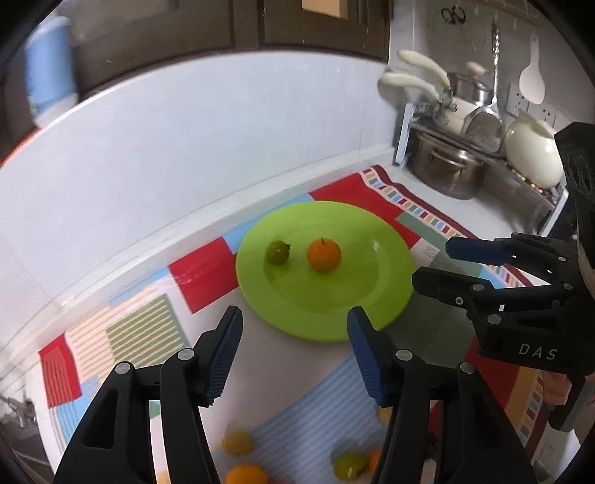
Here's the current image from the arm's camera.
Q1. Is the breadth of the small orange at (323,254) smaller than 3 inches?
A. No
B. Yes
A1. B.

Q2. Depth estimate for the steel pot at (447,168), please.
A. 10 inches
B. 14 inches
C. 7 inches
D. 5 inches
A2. B.

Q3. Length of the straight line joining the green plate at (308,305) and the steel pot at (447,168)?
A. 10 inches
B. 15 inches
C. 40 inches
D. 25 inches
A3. B.

